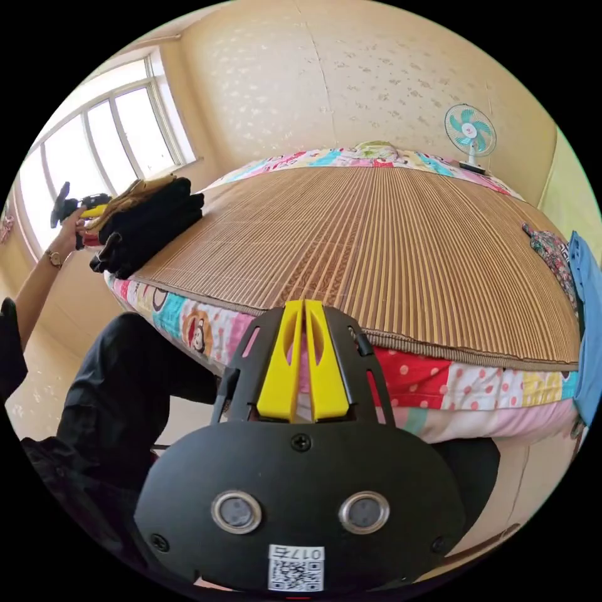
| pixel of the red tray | not visible |
| depth to the spot at (386,302) | 17.7 cm |
| the can @ (251,377) depth | not found |
